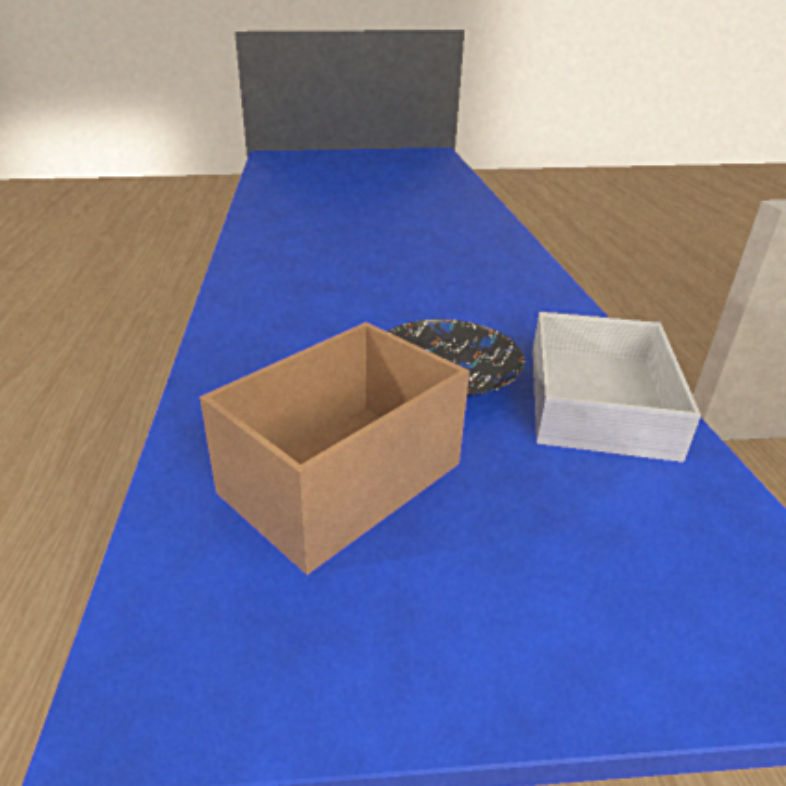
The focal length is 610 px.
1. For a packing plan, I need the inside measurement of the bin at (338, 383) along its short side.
Roughly 12.4 cm
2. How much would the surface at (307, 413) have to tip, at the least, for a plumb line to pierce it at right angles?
Roughly 90 degrees
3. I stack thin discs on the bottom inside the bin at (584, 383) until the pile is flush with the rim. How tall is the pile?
Roughly 5.5 cm
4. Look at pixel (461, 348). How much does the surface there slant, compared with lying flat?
Roughly 2 degrees
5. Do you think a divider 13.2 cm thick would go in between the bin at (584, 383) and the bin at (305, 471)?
Nope
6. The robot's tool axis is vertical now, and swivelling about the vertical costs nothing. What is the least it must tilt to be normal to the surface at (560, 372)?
Roughly 0 degrees
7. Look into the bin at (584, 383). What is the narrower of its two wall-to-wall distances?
Roughly 13.7 cm
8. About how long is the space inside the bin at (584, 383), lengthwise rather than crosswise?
Roughly 19.1 cm
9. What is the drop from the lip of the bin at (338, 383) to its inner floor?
Roughly 10.6 cm
